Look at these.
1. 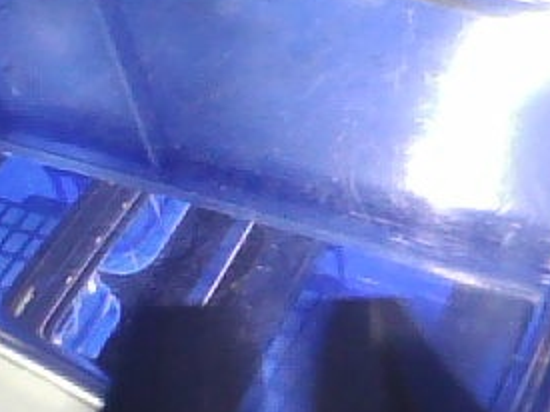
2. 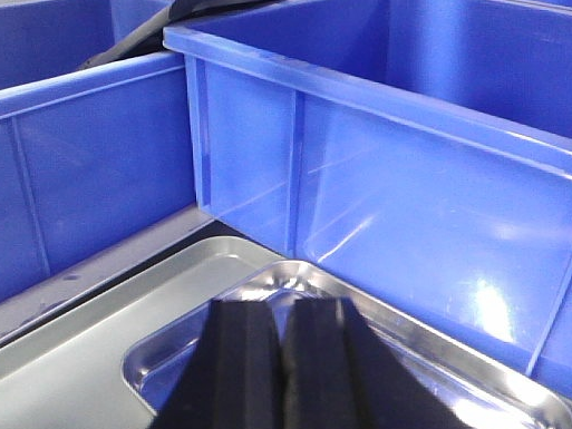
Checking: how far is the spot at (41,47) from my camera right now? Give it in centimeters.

68.2

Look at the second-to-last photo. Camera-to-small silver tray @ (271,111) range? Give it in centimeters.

29.1

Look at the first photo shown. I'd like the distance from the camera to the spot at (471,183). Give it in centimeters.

26.9

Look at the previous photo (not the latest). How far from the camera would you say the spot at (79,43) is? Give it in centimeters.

31.0

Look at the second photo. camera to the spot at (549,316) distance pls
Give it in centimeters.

33.6

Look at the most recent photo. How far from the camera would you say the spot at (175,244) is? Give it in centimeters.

48.5

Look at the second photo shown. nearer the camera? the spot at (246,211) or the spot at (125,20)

spot at (246,211)

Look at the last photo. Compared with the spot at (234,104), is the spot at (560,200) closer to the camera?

yes

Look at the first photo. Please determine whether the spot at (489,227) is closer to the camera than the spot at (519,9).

yes

